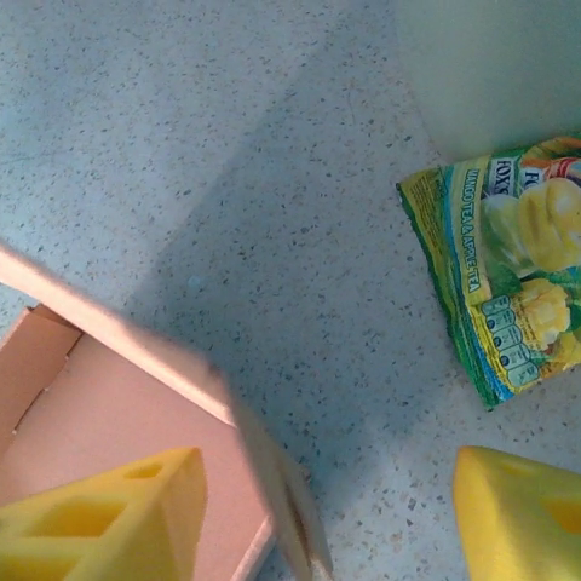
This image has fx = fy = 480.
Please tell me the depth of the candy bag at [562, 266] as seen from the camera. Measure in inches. I'd say 7.7 inches.
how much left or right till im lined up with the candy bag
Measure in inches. Probably 3.8 inches to the right.
